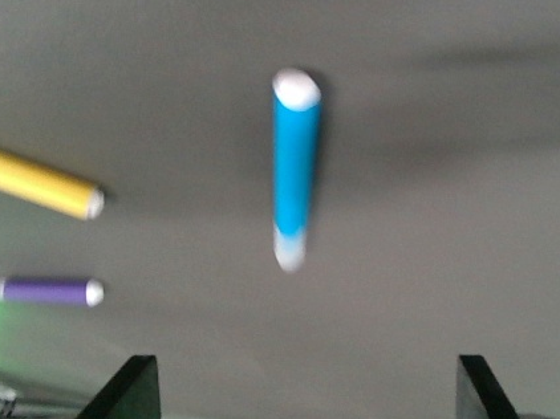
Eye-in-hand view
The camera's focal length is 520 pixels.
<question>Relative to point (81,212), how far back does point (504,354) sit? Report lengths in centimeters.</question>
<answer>About 6.3 cm.</answer>
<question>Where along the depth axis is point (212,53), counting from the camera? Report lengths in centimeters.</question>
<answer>About 18.7 cm.</answer>
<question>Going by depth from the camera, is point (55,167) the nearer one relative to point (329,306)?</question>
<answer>Yes.</answer>
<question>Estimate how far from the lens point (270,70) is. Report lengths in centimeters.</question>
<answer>About 18.7 cm.</answer>
